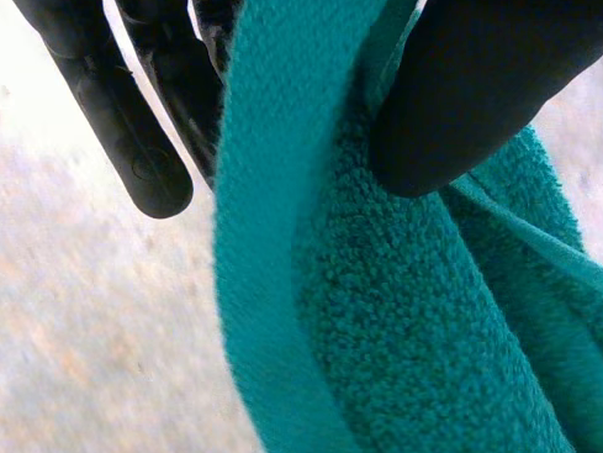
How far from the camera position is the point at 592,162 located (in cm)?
77.6

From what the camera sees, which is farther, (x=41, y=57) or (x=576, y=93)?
(x=576, y=93)

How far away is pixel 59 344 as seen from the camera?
601mm

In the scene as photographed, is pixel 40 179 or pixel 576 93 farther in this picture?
pixel 576 93

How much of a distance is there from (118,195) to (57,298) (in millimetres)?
153

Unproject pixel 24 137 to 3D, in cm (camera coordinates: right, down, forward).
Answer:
(-38.2, -12.2, 65.1)

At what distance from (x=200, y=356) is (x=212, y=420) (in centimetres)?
7.9

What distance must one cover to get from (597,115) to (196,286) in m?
0.699

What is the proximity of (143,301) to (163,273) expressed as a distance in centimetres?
4.4

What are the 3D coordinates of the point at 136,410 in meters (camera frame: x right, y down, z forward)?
(-0.203, 0.226, 0.598)

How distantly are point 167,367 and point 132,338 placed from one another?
5.7 cm

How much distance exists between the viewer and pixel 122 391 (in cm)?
60.0

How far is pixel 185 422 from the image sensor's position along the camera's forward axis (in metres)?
0.603

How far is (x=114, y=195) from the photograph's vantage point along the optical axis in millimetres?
652

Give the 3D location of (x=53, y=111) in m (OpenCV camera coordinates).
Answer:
(-0.348, -0.161, 0.664)

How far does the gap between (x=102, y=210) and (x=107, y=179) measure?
1.73 inches

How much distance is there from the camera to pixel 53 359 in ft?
1.956

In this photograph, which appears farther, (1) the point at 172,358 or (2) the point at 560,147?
(2) the point at 560,147

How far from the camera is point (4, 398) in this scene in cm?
57.9

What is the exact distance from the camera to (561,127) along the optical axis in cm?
78.2

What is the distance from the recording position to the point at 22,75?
2.194 ft
